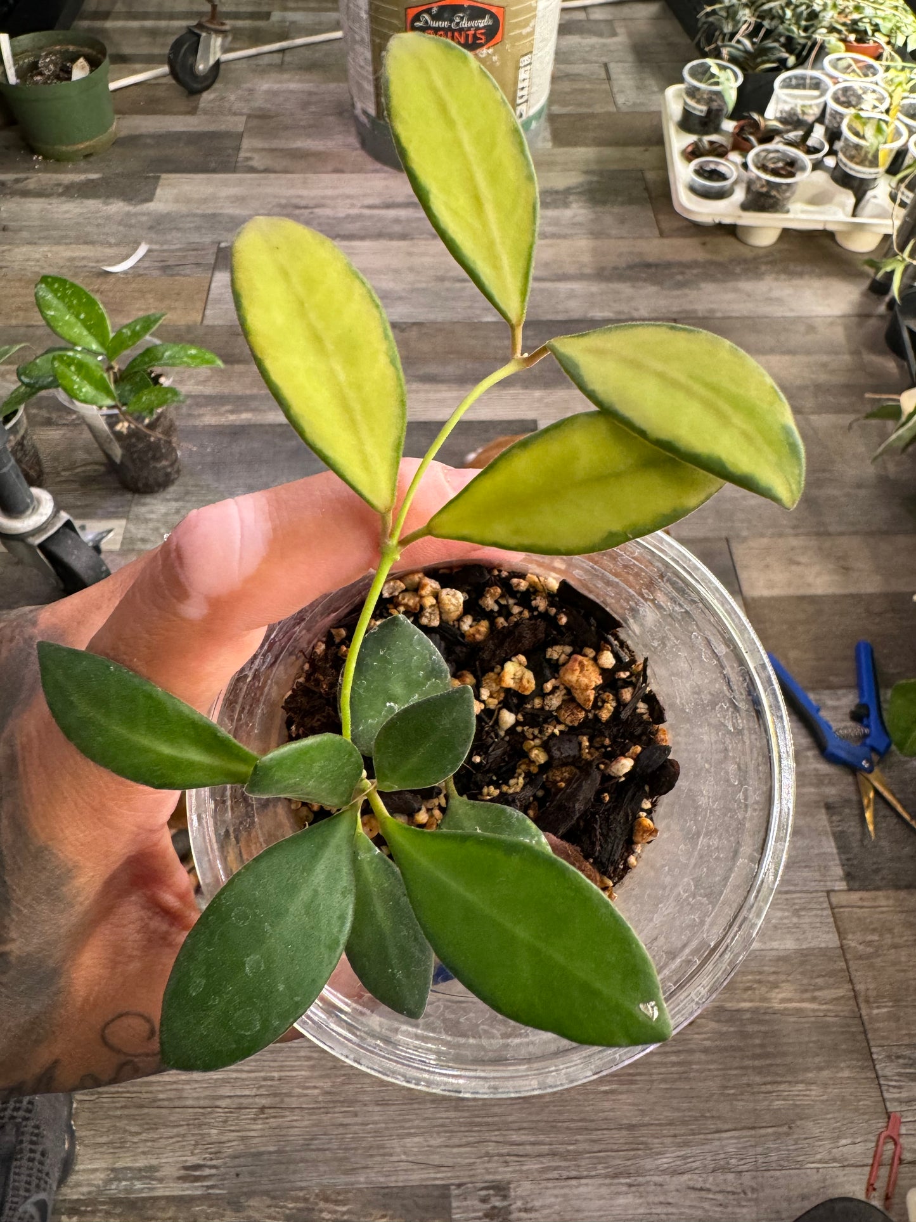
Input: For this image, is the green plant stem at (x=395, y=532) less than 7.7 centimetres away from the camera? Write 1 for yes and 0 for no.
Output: 0
